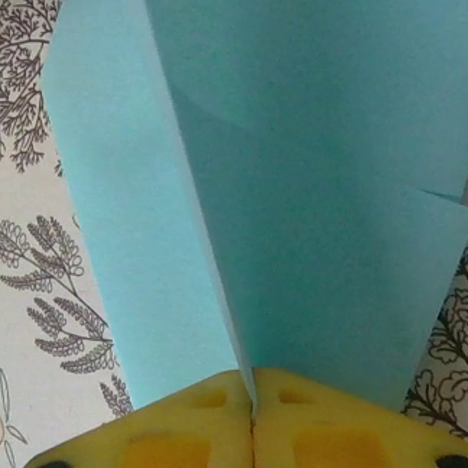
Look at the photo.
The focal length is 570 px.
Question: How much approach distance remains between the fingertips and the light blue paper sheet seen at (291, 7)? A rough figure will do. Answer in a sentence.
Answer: Only counting the approach direction, the light blue paper sheet seen at (291, 7) is forward of the fingertip plane by 0.03 m.

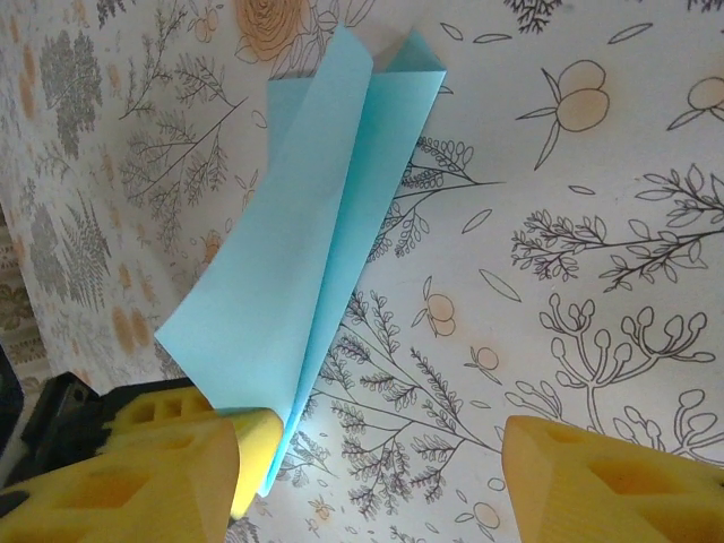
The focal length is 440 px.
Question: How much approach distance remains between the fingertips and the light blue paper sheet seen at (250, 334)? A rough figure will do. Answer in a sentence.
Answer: Only counting the approach direction, the light blue paper sheet seen at (250, 334) is forward of the fingertip plane by 0.05 m.

